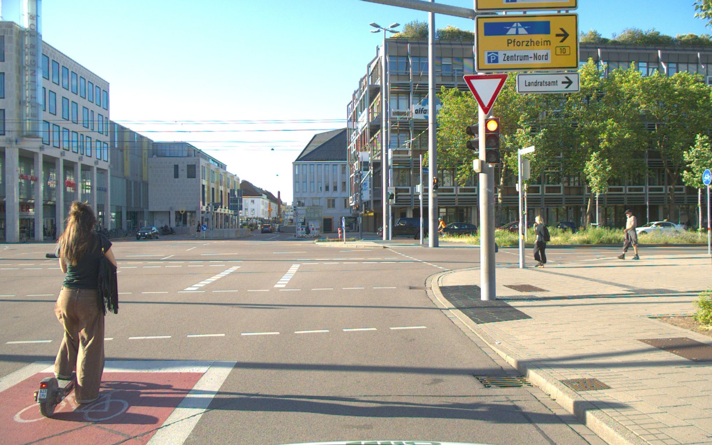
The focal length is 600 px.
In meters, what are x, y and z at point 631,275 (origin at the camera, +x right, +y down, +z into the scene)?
(6.83, 1.36, 15.18)

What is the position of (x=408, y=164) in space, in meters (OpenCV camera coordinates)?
(5.10, -5.66, 65.90)

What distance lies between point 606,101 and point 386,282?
51.5 meters

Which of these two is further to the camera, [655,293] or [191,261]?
[191,261]

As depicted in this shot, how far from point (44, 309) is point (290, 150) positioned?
90.8 ft

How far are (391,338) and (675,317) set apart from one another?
4297 millimetres

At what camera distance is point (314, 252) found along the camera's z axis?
25730 mm

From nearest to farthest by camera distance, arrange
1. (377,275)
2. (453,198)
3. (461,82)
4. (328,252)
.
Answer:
1. (461,82)
2. (377,275)
3. (328,252)
4. (453,198)

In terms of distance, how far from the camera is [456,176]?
66.6m

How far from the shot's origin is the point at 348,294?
12175mm

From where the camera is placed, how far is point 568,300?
35.2 ft

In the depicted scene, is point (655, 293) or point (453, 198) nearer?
point (655, 293)

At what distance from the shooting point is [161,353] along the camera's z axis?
22.3 ft

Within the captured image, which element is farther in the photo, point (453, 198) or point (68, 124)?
point (68, 124)

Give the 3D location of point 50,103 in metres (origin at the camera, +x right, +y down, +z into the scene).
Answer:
(-35.28, -12.46, 67.82)

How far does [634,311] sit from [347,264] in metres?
11.8

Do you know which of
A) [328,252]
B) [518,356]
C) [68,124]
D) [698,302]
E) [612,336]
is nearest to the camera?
[518,356]

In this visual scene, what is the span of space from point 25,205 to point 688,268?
76611mm

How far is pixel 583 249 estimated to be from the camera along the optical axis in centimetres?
2780

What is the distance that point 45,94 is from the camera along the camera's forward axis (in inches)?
2634

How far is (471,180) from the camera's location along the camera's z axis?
2691 inches

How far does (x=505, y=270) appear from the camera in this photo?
17.4 m

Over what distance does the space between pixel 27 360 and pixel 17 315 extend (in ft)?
11.5
